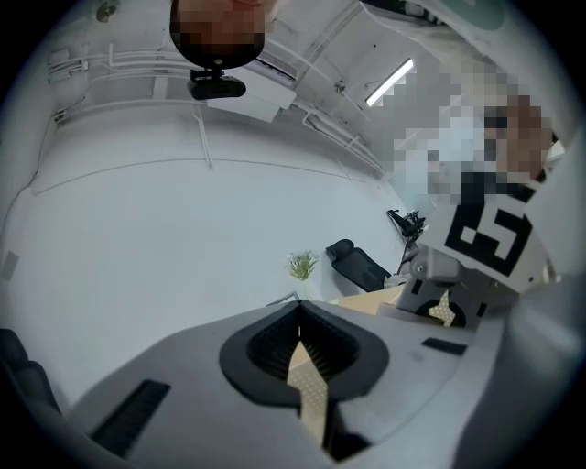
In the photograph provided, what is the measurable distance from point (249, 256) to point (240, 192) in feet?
1.601

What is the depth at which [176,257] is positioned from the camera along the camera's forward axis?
583mm

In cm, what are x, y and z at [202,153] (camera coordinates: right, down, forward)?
(-75.1, -66.0, 92.2)

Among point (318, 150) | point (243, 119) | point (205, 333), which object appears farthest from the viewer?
point (318, 150)

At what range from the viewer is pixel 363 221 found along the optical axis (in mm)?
1955

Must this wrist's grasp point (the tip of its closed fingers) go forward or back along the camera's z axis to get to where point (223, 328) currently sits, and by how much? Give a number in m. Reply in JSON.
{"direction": "back", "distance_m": 0.044}

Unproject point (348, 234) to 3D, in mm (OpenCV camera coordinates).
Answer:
(629, 15, 1555)

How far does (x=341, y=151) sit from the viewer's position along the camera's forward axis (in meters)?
3.161

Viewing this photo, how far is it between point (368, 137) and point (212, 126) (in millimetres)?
4286

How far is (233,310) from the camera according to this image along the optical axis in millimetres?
634

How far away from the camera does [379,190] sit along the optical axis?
358.9cm

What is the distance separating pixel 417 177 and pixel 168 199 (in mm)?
6158

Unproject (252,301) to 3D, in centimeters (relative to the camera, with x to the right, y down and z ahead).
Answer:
(-23.5, 38.0, 70.8)

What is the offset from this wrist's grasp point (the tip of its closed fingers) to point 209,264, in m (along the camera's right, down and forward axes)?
(-0.467, 0.112, 0.559)

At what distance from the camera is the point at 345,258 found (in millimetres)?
1158

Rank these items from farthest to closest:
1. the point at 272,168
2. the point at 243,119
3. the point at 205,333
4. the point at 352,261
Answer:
the point at 243,119 → the point at 272,168 → the point at 352,261 → the point at 205,333

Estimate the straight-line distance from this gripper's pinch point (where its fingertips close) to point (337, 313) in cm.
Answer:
3.5

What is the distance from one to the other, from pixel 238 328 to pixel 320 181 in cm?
186.9

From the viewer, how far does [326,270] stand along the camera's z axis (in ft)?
3.712

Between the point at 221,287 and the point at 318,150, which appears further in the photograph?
the point at 318,150

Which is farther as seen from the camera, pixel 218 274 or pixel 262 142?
pixel 262 142

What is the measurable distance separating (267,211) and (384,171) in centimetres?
506.7

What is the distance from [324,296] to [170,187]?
1328mm

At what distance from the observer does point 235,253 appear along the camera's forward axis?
2.558 feet

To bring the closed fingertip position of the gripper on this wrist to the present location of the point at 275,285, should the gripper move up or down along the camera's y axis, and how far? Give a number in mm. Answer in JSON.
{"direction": "down", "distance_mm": 269}

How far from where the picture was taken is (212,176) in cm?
89.7

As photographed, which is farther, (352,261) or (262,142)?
(262,142)
